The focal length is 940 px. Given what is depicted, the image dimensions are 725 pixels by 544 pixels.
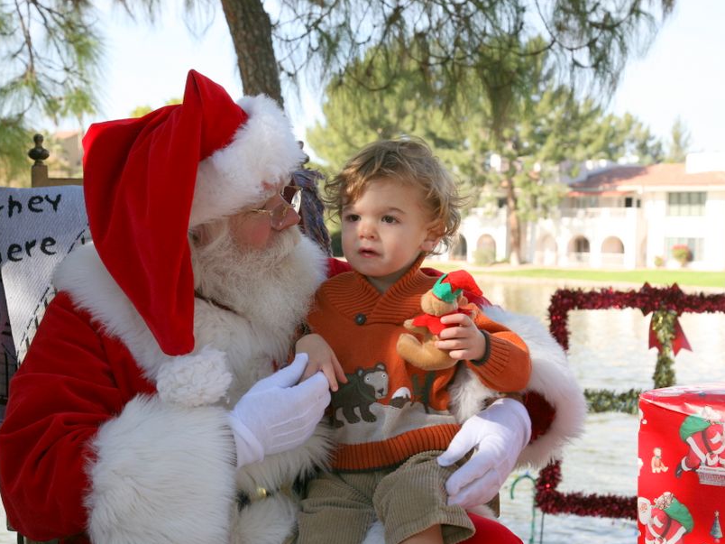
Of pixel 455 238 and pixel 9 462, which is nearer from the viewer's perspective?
pixel 9 462

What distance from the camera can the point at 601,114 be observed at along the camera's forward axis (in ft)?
15.7

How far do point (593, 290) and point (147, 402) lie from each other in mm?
2702

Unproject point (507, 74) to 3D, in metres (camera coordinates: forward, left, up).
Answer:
(5.03, -0.77, 1.05)

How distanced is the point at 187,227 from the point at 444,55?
11.8 feet

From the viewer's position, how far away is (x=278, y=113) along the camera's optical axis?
77.7 inches

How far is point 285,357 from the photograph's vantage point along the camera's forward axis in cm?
197

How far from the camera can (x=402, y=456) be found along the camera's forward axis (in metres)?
1.85

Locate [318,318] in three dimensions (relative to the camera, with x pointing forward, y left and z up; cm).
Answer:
(203, 9, -10)

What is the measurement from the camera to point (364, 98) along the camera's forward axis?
519 cm

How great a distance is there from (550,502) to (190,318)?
2.66 m

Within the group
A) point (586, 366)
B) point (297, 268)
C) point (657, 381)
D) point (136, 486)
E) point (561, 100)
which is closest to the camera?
point (136, 486)

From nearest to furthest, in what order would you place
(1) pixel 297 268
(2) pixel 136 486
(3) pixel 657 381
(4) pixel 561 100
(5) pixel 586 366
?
1. (2) pixel 136 486
2. (1) pixel 297 268
3. (3) pixel 657 381
4. (4) pixel 561 100
5. (5) pixel 586 366

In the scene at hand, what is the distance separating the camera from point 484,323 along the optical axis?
1.96 m

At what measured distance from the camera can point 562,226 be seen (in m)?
40.2

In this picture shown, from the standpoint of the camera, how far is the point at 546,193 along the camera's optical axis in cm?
3537

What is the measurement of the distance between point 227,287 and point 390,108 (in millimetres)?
3542

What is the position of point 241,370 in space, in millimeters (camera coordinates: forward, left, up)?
(1886, 244, -198)

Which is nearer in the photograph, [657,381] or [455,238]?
[455,238]

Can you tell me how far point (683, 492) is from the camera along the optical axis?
80.8 inches

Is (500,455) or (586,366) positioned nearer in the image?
(500,455)

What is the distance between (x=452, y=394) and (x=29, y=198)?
1.15m

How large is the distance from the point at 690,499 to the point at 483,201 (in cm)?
3487
